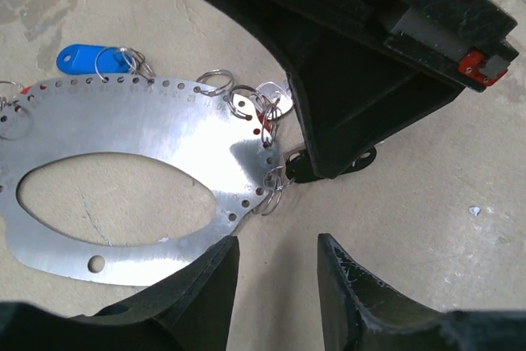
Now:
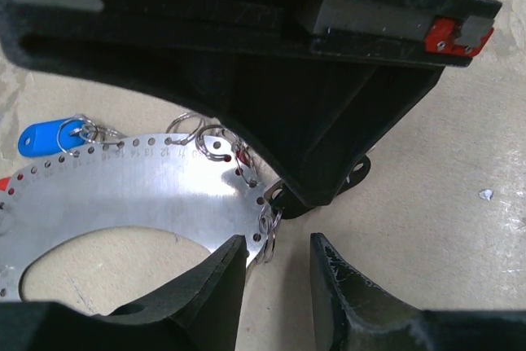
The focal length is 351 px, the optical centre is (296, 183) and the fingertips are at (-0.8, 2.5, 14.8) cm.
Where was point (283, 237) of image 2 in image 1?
[287, 201]
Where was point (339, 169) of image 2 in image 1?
[353, 150]
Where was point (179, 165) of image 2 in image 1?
[202, 113]
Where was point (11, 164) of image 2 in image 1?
[45, 74]
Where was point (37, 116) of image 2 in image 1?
[82, 37]
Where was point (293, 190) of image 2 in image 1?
[311, 157]
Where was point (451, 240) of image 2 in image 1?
[437, 241]
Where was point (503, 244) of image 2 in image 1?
[479, 254]
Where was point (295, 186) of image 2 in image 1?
[314, 153]
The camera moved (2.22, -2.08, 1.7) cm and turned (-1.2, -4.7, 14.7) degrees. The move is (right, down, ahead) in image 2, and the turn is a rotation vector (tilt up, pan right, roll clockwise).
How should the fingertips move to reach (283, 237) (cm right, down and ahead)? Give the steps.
Match in image 1: (287, 201)
Lens distortion: small
With the camera's turn undone = (287, 201) rotated by (1.2, 4.7, -14.7) degrees = (319, 192)
Parallax in y = 192 - 237 = -45 px
Pixels from centre = 192 - 183 = 9 px
Depth = (focal length * move down - pixels from centre * move ahead) / parallax = (351 * (-2.08) - 9 * 1.7) / (-45) = (-730.08 - 15.3) / (-45) = -745.38 / (-45) = 16.6 cm
Right of the camera = (x - centre x) * depth / focal length = (283 - 296) * 16.6 / 351 = -0.6 cm
Down from the camera = (y - centre y) * depth / focal length = (237 - 183) * 16.6 / 351 = 2.6 cm
Offset = (right, down, depth) - fingertips = (-0.6, 2.6, 16.6) - (-0.8, 2.5, 14.8) = (0.2, 0.1, 1.8) cm
Between the fingers? maybe
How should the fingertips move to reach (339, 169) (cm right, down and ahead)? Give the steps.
Match in image 1: (353, 150)
Lens distortion: small
With the camera's turn undone = (353, 150) rotated by (1.2, 4.7, -14.7) degrees = (371, 125)
Parallax in y = 125 - 169 = -44 px
Pixels from centre = 125 - 183 = -58 px
Depth = (focal length * move down - pixels from centre * move ahead) / parallax = (351 * (-2.08) - (-58) * 1.7) / (-44) = (-730.08 - (-98.6)) / (-44) = -631.48 / (-44) = 14.4 cm
Right of the camera = (x - centre x) * depth / focal length = (339 - 296) * 14.4 / 351 = 1.8 cm
Down from the camera = (y - centre y) * depth / focal length = (169 - 183) * 14.4 / 351 = -0.6 cm
Offset = (right, down, depth) - fingertips = (1.8, -0.6, 14.4) - (-0.8, 2.5, 14.8) = (2.6, -3.1, -0.4) cm
Between the fingers? no
